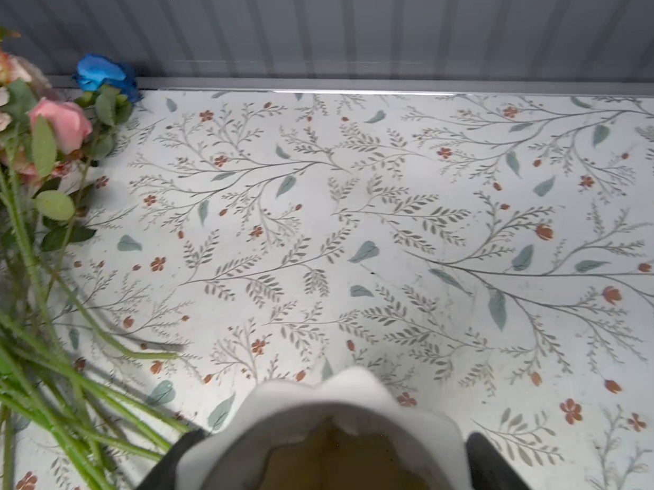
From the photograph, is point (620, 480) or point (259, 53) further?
point (259, 53)

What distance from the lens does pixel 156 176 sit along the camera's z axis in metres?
0.432

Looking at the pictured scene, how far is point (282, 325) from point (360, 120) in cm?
24.4

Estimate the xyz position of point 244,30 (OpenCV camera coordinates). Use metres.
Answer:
(-0.103, -0.252, 0.455)

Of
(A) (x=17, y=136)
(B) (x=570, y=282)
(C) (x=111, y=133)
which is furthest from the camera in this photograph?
(C) (x=111, y=133)

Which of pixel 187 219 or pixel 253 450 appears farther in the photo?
pixel 187 219

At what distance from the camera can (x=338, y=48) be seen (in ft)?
1.486

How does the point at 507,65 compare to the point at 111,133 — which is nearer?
the point at 507,65

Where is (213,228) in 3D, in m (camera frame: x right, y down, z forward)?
(-0.123, -0.016, 0.390)

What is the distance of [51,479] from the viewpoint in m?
0.306

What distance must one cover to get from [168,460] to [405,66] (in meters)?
0.479

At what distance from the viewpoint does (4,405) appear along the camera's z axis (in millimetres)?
326

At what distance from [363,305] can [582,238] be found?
8.52 inches

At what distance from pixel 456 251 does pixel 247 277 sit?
0.681 feet

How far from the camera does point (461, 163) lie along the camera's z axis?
15.11 inches

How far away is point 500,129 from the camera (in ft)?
1.299

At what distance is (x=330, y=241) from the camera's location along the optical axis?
1.198 ft

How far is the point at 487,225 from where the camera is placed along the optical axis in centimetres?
35.0

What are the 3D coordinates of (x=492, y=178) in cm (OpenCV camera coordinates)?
(17.4, -6.5, 37.1)

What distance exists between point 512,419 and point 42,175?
491mm

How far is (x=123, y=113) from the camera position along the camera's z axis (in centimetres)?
47.4

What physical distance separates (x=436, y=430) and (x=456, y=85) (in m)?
0.444

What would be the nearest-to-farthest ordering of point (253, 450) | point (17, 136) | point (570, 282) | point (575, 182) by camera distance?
point (253, 450) → point (570, 282) → point (575, 182) → point (17, 136)
